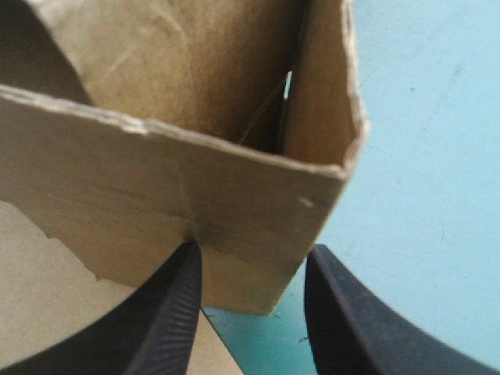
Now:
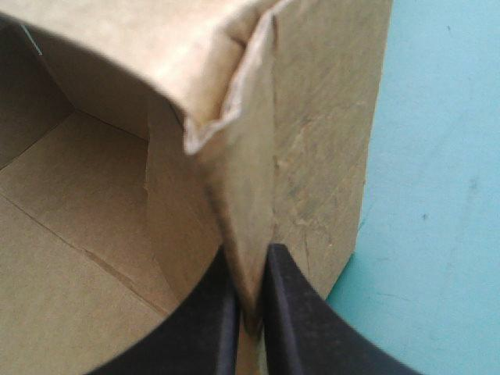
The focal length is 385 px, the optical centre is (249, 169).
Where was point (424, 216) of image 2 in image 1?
[412, 89]
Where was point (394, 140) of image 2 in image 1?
[399, 20]
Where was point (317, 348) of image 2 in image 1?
on the gripper
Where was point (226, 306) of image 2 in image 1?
on the gripper
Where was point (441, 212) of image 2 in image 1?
[427, 88]
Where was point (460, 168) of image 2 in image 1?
[450, 53]
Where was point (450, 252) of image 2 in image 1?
[427, 120]
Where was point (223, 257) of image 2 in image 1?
on the gripper
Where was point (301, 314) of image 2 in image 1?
on the gripper
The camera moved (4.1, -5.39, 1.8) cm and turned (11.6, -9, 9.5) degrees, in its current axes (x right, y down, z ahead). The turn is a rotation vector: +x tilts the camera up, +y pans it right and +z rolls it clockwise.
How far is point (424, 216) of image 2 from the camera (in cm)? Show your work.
In image 1: (412, 89)
Lens distortion: small
With the camera's turn undone = (412, 89) rotated by (-11.6, 9, -9.5) degrees = (472, 133)
Disparity in y = 133 - 216 = -83 px
Pixels from centre = 133 - 169 = -36 px
Depth = (focal length * move down - pixels from centre * move ahead) / disparity = (385 * (-5.39) - (-36) * 1.8) / (-83) = (-2075.15 - (-64.8)) / (-83) = -2010.35 / (-83) = 24.2 cm
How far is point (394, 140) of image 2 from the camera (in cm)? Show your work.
In image 1: (399, 20)
Lens distortion: small
With the camera's turn undone = (399, 20) rotated by (-11.6, 9, -9.5) degrees = (440, 70)
Disparity in y = 70 - 140 = -70 px
Pixels from centre = 70 - 169 = -99 px
Depth = (focal length * move down - pixels from centre * move ahead) / disparity = (385 * (-5.39) - (-99) * 1.8) / (-70) = (-2075.15 - (-178.2)) / (-70) = -1896.95 / (-70) = 27.1 cm
